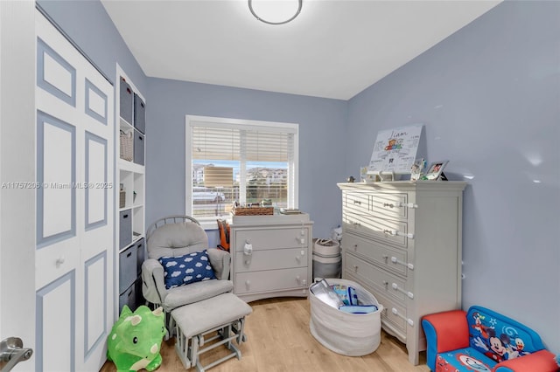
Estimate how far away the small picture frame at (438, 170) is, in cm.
206.1
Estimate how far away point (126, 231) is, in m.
2.188
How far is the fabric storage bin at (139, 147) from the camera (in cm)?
261.5
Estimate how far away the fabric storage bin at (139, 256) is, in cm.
260.4
